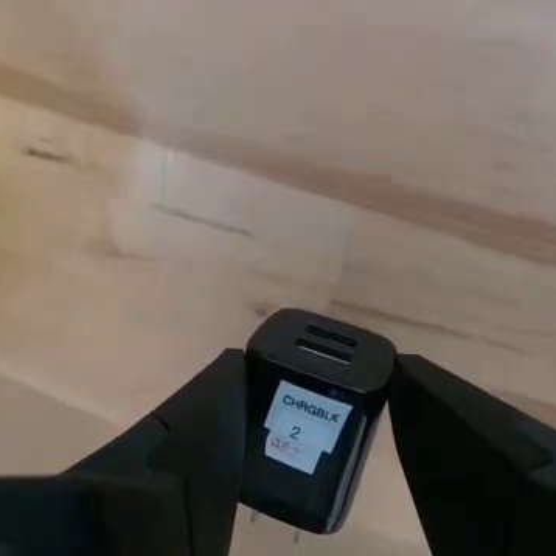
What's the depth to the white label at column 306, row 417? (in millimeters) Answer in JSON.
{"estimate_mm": 95}

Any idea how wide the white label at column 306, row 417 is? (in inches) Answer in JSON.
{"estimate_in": 0.5}

